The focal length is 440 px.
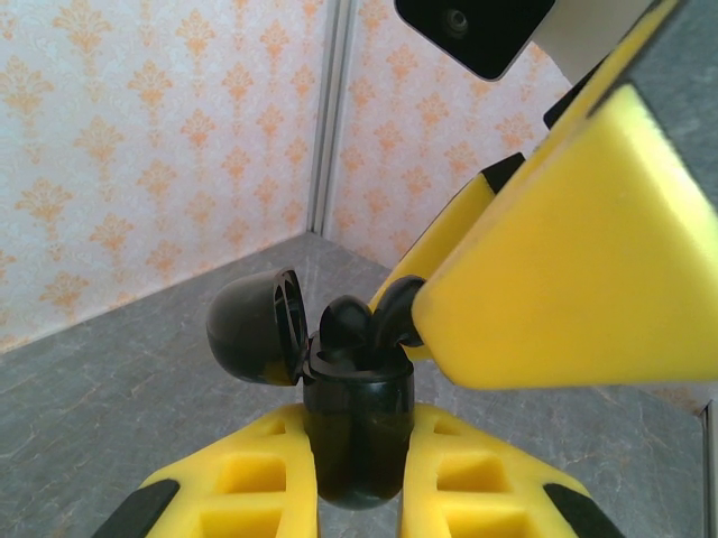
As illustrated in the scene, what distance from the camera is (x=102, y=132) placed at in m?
0.53

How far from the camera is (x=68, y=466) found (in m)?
0.40

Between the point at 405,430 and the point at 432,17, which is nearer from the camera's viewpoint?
the point at 405,430

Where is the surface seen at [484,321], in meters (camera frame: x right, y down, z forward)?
(0.017, 0.007, 0.058)

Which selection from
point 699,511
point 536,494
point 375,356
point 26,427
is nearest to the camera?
point 536,494

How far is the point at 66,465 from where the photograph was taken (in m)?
0.40

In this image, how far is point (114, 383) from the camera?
0.49 m

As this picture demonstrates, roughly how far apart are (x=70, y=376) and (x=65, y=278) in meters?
0.14

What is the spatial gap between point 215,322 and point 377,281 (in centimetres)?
67.6

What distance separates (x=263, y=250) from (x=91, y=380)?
37.6 cm

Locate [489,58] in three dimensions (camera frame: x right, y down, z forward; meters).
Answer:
(0.039, -0.061, 0.126)

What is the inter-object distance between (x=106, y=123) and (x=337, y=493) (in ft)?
1.90

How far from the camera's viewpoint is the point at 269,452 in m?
0.07

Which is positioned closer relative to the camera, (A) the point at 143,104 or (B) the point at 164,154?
(A) the point at 143,104

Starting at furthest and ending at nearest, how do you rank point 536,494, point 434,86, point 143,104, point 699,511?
1. point 434,86
2. point 143,104
3. point 699,511
4. point 536,494

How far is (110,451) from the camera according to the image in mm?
423

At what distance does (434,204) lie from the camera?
0.78 meters

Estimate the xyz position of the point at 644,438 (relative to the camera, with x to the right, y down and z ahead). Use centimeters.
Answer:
(35.9, 20.8, 53.9)

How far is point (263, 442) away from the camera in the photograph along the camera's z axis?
0.08 metres

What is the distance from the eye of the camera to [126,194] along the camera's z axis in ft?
1.92

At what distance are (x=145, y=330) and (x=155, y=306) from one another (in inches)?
2.18

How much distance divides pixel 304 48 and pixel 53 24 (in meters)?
0.38

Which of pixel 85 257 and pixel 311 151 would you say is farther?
pixel 311 151
